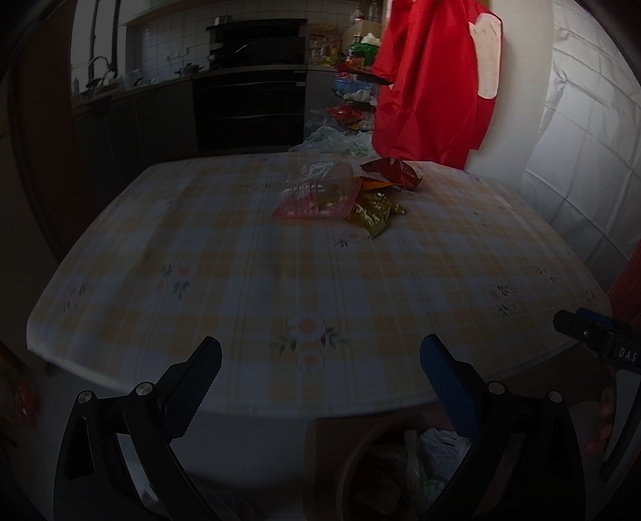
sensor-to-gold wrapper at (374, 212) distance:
37.8 cm
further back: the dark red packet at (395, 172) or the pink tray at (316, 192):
the dark red packet
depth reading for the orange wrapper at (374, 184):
41.2 cm
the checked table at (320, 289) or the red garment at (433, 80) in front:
the checked table
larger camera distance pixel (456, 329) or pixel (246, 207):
pixel (246, 207)
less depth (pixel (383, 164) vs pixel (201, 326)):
pixel (201, 326)
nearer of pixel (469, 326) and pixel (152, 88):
pixel (469, 326)
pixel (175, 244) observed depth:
31.9 cm
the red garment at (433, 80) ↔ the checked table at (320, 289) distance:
60.9 cm
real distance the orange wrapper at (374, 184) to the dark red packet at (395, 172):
9.7 cm
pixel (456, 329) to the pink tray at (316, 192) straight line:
26.5 cm
